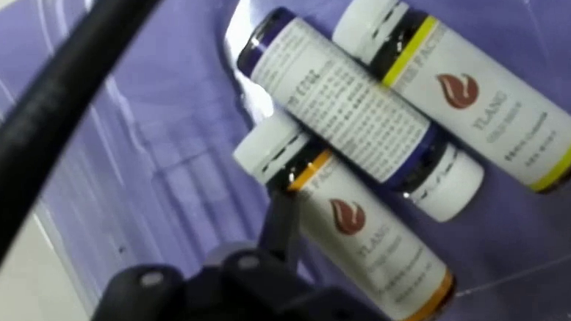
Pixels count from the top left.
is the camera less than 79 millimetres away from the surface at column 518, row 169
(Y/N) N
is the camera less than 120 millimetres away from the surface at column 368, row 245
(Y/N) N
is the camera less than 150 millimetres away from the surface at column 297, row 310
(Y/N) Y
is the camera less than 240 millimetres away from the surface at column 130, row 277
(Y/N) Y
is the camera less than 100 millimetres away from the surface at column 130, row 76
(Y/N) N
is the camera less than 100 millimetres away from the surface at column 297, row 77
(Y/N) N
